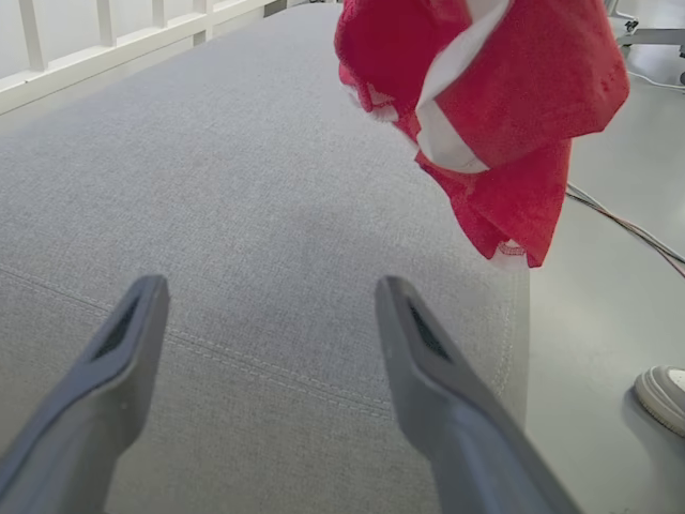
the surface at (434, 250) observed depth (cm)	41
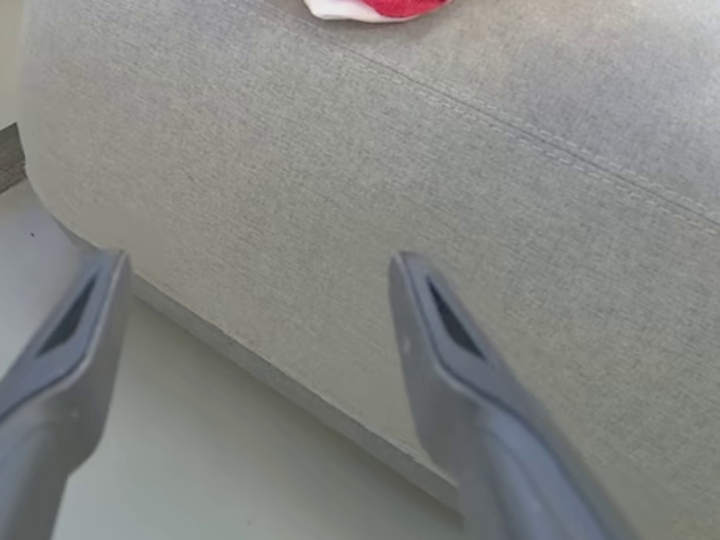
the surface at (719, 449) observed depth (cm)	33
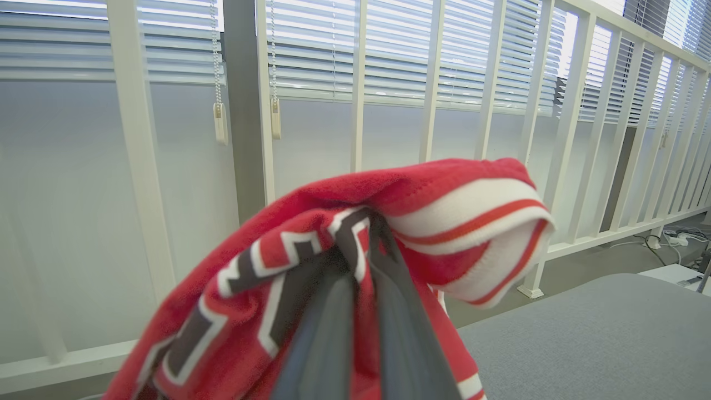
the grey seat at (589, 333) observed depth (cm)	42
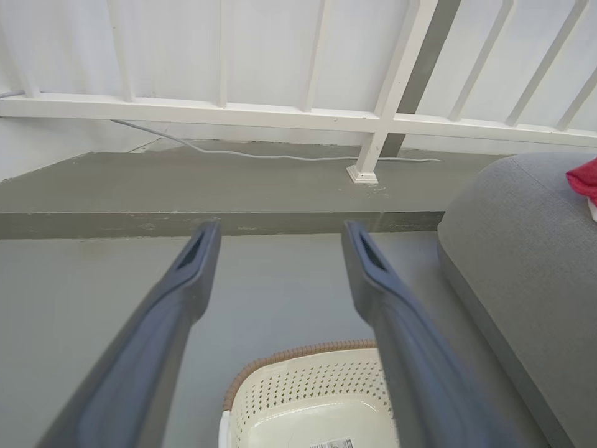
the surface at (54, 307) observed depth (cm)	51
